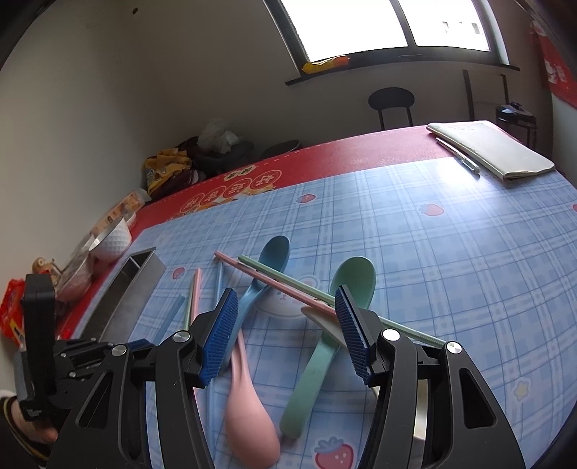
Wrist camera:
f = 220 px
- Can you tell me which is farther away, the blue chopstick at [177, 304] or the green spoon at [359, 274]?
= blue chopstick
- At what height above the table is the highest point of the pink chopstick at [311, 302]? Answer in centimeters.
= 2.6
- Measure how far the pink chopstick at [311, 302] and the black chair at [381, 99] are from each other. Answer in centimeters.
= 112.7
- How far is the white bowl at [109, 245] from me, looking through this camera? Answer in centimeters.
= 44.5
